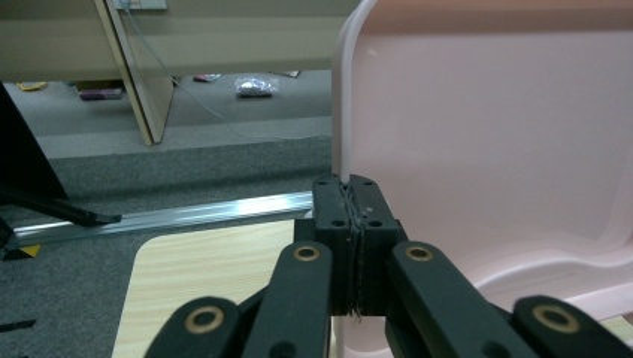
Q1. How far away from the viewer does the aluminium rail at (202,214) sit?
A1. 46.7 in

Q2. What's the 3D distance pixel (599,136) to the aluminium rail at (202,214)?
A2. 45.8 in

Q3. What's the 3D distance pixel (169,249) to pixel (296,287)?
A3. 13.0 in

Q4. Report the depth value at pixel (599,136).
A4. 7.8 in

Q5. From the camera's point of view, how much farther is pixel (38,55) than pixel (296,287)?
A5. 44.1 in

Q6. In this image, which is closer: pixel (169,249) or pixel (321,220)?
A6. pixel (321,220)

Q7. is the camera less than 18 in away from pixel (142,343)
A7. yep

Q8. What's the range from the camera to pixel (33,79)?
A8. 48.5 in

